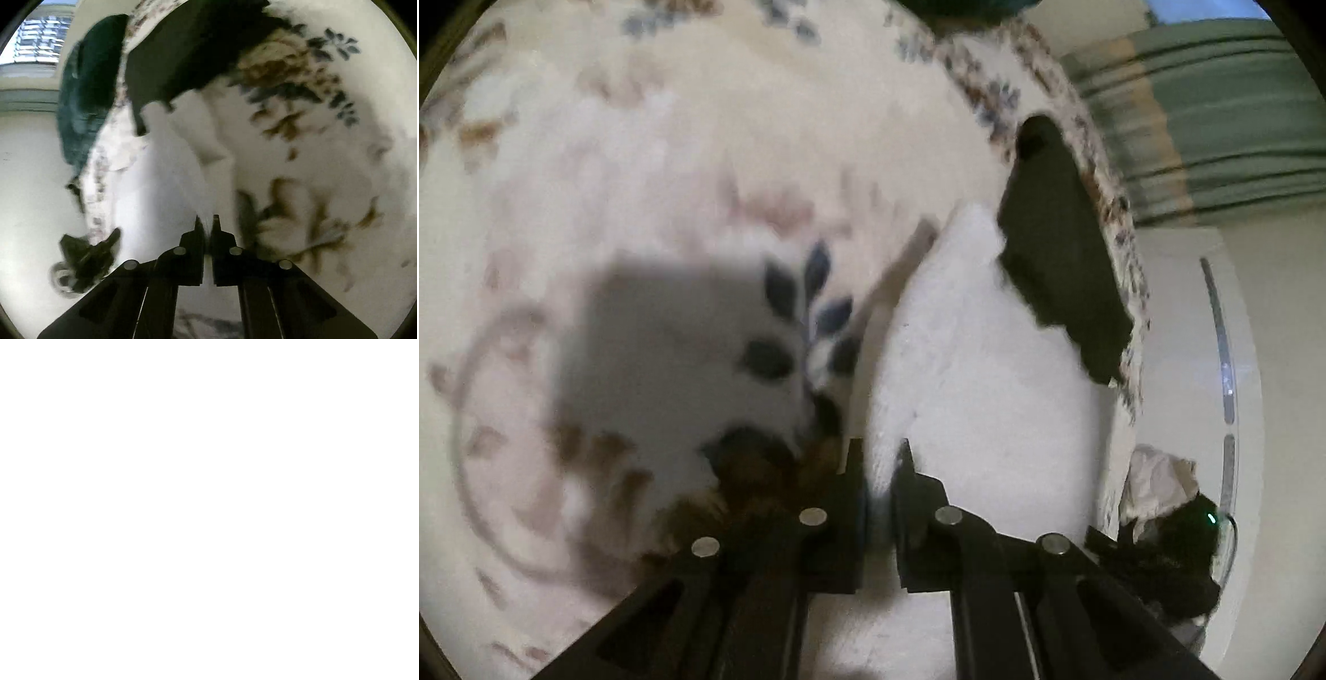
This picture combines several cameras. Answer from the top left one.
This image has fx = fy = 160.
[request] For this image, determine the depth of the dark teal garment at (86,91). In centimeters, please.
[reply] 41.3 cm
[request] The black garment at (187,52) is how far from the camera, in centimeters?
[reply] 19.4 cm
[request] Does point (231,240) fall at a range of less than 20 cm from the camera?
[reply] yes
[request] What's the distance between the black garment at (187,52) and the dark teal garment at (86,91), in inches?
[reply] 19.6 in
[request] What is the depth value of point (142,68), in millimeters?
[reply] 273 mm
